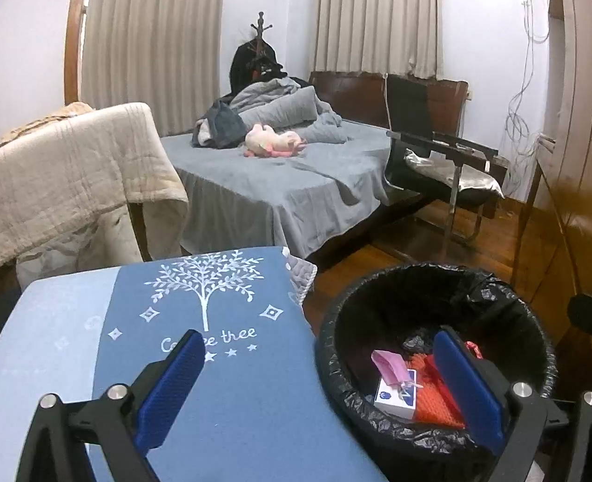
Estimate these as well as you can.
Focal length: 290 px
[INFO] distance from camera to the spot at (234, 63): 263.3 centimeters.
[INFO] farther target (the spot at (315, 350), the spot at (170, 449)): The spot at (315, 350).
[INFO] depth at the spot at (302, 231): 105.9 centimeters.
